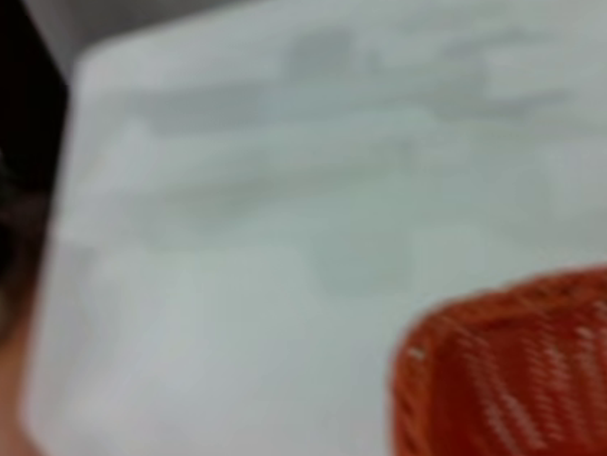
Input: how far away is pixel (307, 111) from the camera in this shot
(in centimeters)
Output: It's roughly 62.6 centimeters from the lens.
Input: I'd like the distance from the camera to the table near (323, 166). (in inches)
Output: The depth is 22.2 inches.
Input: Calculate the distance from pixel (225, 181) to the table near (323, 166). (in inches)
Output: Close to 2.8 inches.
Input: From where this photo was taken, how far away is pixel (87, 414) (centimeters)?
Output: Somewhere near 46.7 centimeters.
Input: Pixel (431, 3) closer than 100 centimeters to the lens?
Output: Yes
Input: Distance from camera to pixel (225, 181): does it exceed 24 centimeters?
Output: Yes
